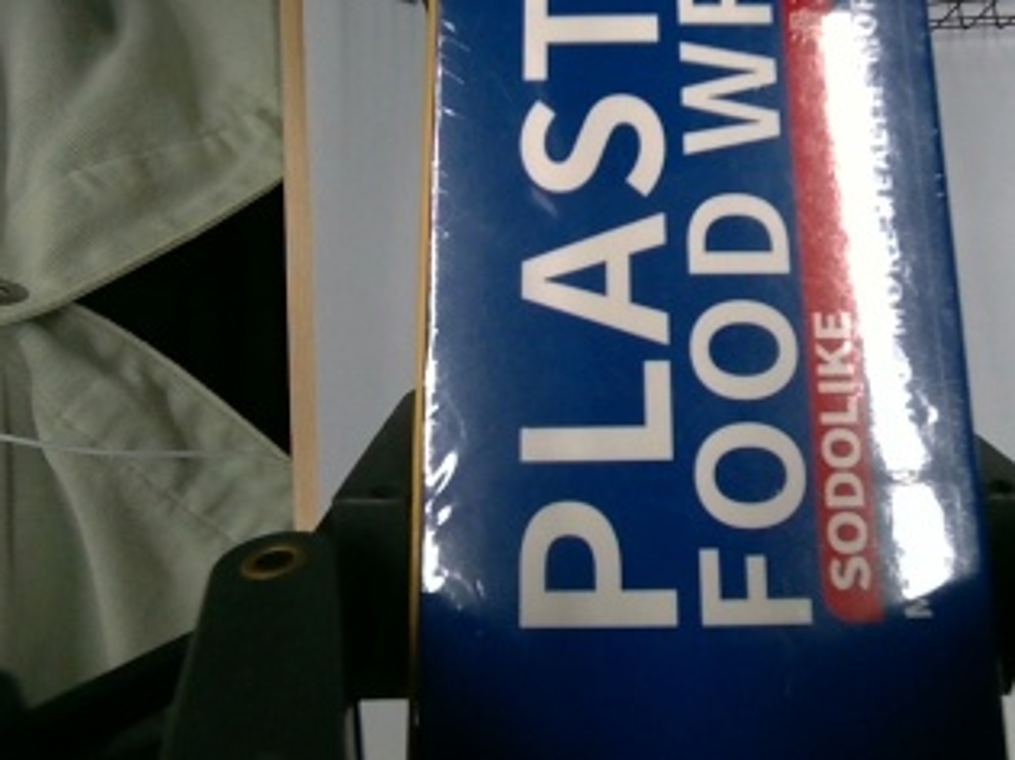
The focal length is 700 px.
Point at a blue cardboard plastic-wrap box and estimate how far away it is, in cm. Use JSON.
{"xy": [707, 597], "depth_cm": 6.6}
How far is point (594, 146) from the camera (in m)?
0.075
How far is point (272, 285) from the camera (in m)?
0.301
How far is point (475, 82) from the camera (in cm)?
7.6
